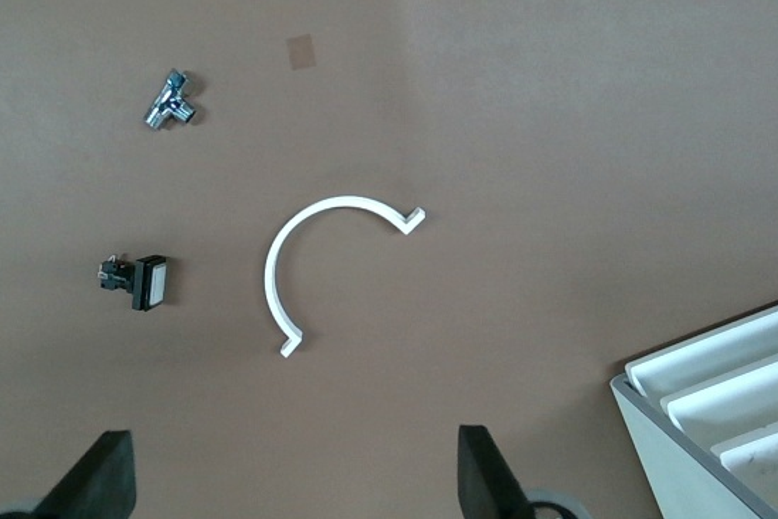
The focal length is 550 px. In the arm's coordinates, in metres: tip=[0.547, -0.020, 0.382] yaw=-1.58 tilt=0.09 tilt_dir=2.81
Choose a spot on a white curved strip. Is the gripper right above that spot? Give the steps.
White curved strip: at (336, 203)
Going straight down, the gripper lands at: (333, 228)
Offset right in the image ~ 0.004 m
Offset up in the image ~ 0.026 m
Image right, in the arm's axes = (cos(yaw), sin(yaw)) = (cos(-1.58), sin(-1.58)) = (-0.009, -1.000)
Image up, in the arm's axes = (-sin(yaw), cos(yaw)) = (1.000, -0.009)
Move = offset right * image right + offset up * image up = 0.004 * (-0.009, -1.000) + 0.026 * (1.000, -0.009) = (0.026, -0.004) m
New position = tip + move = (0.547, -0.020) + (0.026, -0.004) = (0.573, -0.024) m
Length of the move = sqrt(0.026**2 + (-0.004)**2) = 0.026 m
Lined up (within 0.02 m)? 0.026 >= 0.02, so no
